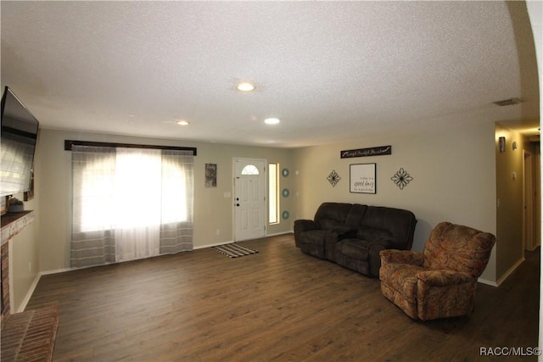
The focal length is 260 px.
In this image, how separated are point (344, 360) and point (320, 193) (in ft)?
14.7

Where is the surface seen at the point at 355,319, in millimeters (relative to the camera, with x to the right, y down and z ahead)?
(927, 1534, 2844)

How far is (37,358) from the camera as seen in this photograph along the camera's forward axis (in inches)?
70.3

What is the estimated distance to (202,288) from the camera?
3662 mm

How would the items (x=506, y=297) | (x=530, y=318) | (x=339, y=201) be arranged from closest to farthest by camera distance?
(x=530, y=318), (x=506, y=297), (x=339, y=201)

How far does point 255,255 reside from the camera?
5.22 metres

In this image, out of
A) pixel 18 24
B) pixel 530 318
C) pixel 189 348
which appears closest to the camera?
pixel 18 24

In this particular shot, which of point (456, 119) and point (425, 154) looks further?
point (425, 154)

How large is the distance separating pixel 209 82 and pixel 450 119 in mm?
3261

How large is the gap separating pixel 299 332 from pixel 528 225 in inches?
229

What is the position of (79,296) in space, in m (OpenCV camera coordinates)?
(-2.58, 1.55, 3.44)

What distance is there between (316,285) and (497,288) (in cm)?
255

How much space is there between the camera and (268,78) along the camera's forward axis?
6.77 ft

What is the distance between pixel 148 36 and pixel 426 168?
178 inches

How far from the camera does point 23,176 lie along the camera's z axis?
222 centimetres

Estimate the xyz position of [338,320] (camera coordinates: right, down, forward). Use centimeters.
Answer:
(73, 154, 283)

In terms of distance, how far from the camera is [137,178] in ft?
16.3

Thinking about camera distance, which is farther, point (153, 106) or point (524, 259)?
point (524, 259)

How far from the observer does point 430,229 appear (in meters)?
4.34

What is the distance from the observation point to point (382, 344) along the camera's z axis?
2.41 m

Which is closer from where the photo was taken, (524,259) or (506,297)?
(506,297)

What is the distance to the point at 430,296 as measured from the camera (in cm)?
270

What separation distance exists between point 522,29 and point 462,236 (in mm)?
2334
